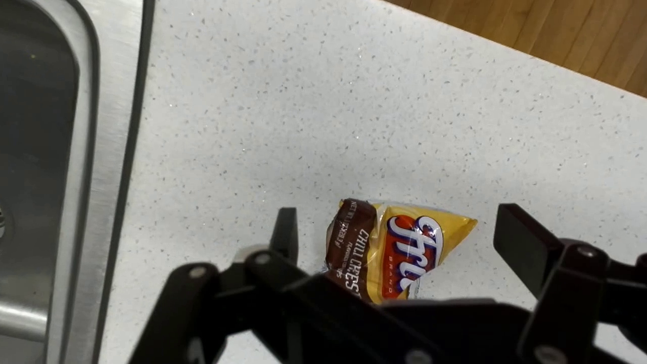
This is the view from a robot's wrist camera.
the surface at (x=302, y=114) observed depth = 311 millimeters
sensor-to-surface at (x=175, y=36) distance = 286 millimeters
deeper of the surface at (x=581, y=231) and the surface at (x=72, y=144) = the surface at (x=581, y=231)
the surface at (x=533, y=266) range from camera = 132 millimeters
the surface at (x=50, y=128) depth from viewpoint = 413 millimeters
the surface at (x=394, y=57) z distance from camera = 302 millimeters
